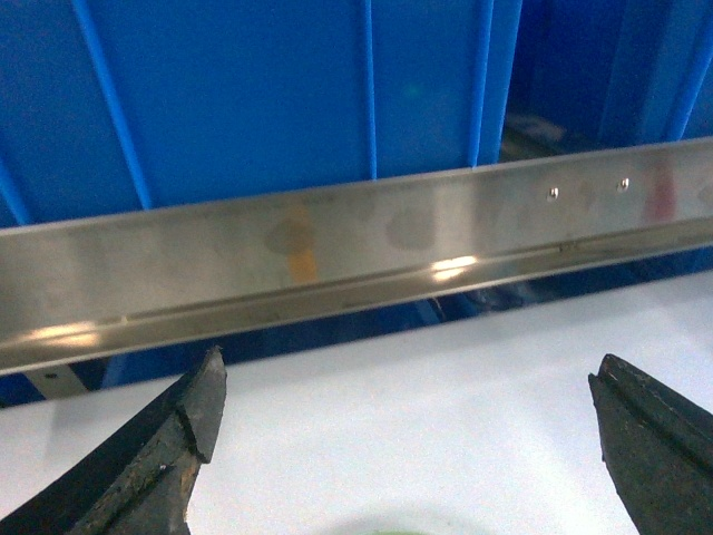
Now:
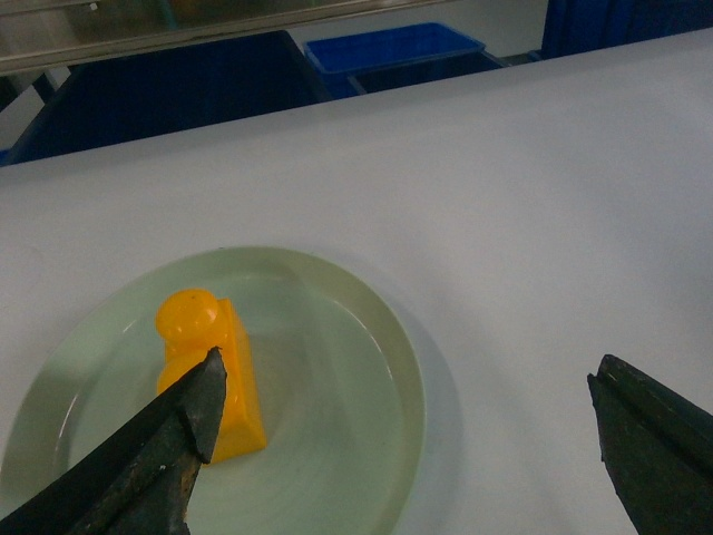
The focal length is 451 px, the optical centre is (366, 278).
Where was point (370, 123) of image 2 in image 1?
[478, 346]
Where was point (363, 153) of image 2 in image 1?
[477, 385]
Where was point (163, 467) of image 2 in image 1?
on the gripper
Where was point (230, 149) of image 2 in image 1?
[349, 368]
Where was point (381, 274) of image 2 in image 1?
out of view
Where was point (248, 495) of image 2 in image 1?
out of view
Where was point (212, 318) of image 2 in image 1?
out of view
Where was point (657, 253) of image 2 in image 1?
out of view
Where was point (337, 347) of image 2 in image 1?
out of view
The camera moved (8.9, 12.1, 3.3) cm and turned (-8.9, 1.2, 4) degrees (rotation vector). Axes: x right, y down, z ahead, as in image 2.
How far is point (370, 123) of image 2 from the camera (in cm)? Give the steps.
Same point in image 1: (478, 346)
Lens distortion: small
With the camera's turn undone = (478, 346) rotated by (8.9, -1.2, -4) degrees = (469, 268)
Parallax in y = 268 − 123 = 145 px
Pixels from centre = 268 − 278 = -10 px
Depth = (focal length × move down − pixels from centre × move ahead) ÷ parallax = (451 × 12.1 − (-10) × 3.3) ÷ 145 = (5457.1 − (-33)) ÷ 145 = 5490.1 ÷ 145 = 37.9 cm
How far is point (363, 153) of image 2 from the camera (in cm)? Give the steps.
Same point in image 1: (477, 385)
Lens distortion: small
With the camera's turn undone = (477, 385) rotated by (8.9, -1.2, -4) degrees = (469, 305)
Parallax in y = 305 − 153 = 152 px
Pixels from centre = 305 − 278 = 27 px
Depth = (focal length × move down − pixels from centre × move ahead) ÷ parallax = (451 × 12.1 − 27 × 3.3) ÷ 152 = (5457.1 − 89.1) ÷ 152 = 5368 ÷ 152 = 35.3 cm
